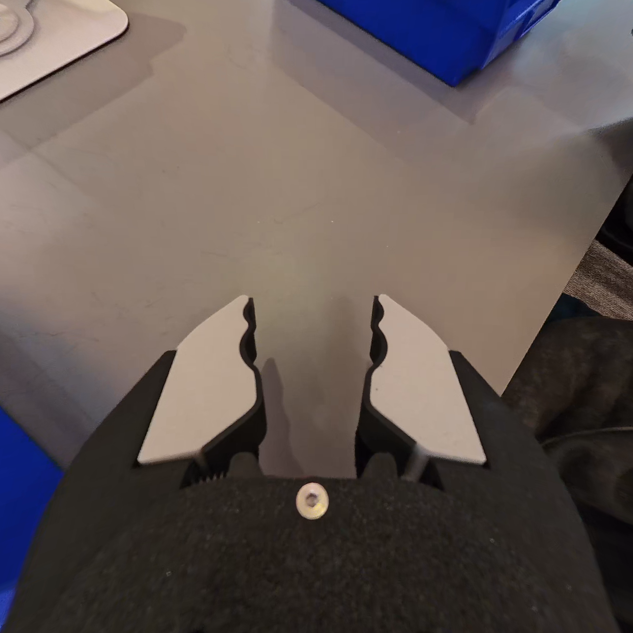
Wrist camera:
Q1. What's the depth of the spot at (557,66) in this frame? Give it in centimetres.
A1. ~29.2 centimetres

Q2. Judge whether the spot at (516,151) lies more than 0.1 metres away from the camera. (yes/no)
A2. Yes

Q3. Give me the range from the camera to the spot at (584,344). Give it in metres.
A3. ~0.257 metres

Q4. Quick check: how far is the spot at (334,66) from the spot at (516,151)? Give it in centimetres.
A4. ~20.2 centimetres

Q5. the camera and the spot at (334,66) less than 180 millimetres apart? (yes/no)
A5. No

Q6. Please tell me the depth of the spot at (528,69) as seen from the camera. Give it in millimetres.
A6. ~288 millimetres

